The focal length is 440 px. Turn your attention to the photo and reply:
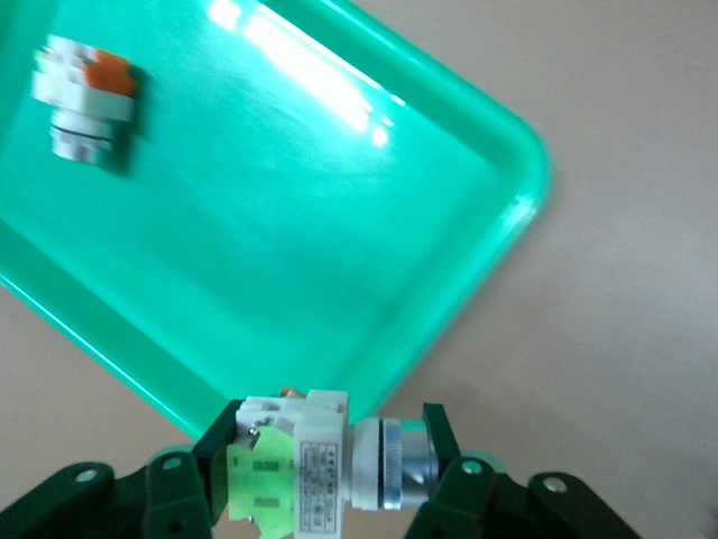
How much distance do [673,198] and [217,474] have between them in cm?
23.1

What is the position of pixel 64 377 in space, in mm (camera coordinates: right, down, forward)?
(-216, 75, 312)

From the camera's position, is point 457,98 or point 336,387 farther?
point 336,387

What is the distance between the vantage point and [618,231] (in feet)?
0.71

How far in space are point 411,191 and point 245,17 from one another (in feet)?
0.43

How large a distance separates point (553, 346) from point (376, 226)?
0.12 m

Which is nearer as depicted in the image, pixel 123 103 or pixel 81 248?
pixel 123 103

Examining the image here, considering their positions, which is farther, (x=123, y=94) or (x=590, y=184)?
(x=123, y=94)

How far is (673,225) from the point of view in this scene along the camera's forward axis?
0.21 m

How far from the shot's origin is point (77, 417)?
31.7 cm

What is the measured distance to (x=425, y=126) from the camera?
0.23m

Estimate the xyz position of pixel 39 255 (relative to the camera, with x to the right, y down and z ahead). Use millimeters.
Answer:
(-219, -13, 292)

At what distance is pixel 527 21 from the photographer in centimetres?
20.8

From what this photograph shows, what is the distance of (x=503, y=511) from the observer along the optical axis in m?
0.10

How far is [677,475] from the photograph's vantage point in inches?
9.25

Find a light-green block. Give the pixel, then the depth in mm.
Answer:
[265, 481], 123 mm

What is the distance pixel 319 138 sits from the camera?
23.9cm

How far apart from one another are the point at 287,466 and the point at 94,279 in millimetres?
236
